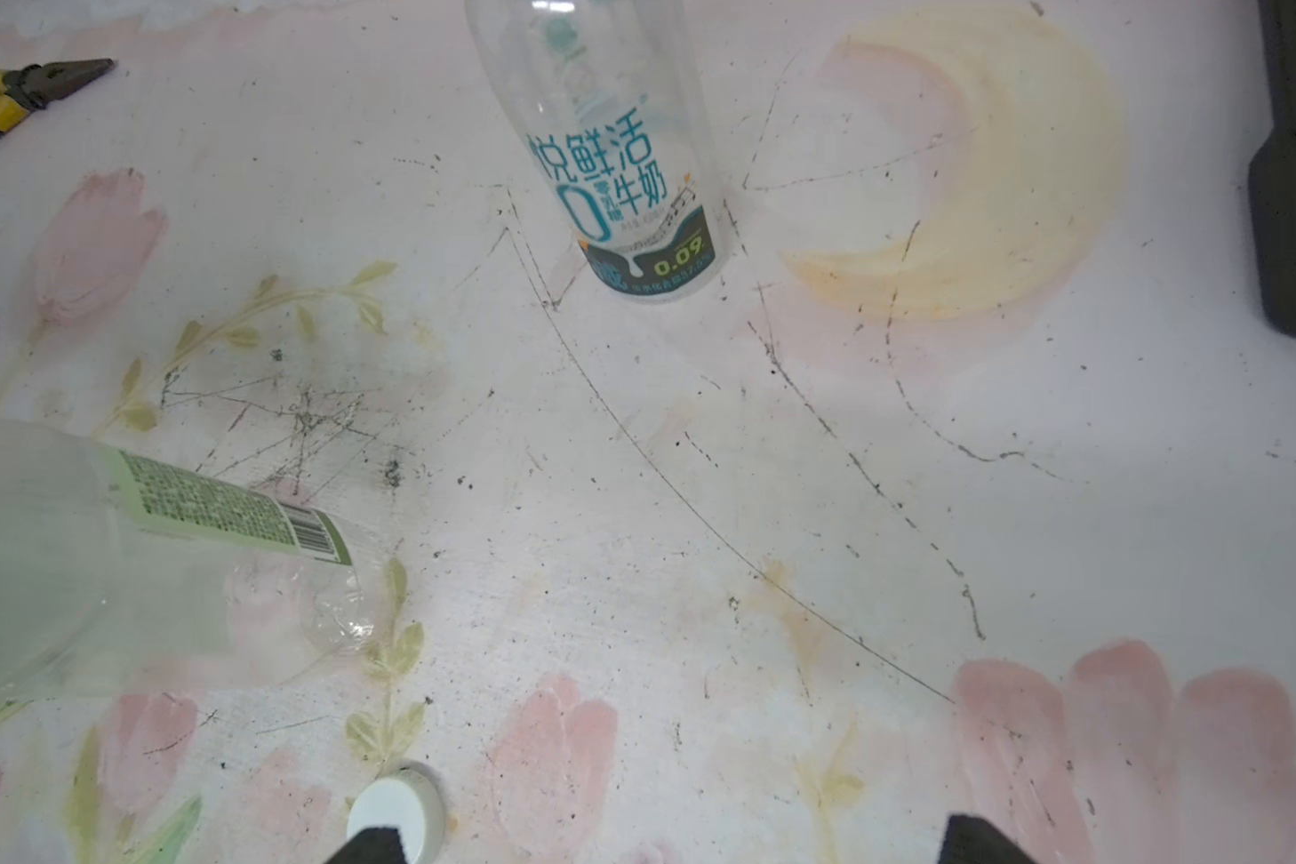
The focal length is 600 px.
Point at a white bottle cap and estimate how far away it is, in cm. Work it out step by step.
Position in the image: (398, 801)
Edges: (361, 792), (442, 837)
Span in the image = √((442 - 361)² + (837 - 792)²) = 93 px
Real span ≈ 4.0 cm
Distance = focal length × real span / span in the image = 600 × 4.0 / 93 = 25.8 cm
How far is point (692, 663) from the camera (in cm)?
24.4
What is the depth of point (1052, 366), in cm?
23.3
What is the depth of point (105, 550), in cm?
16.3
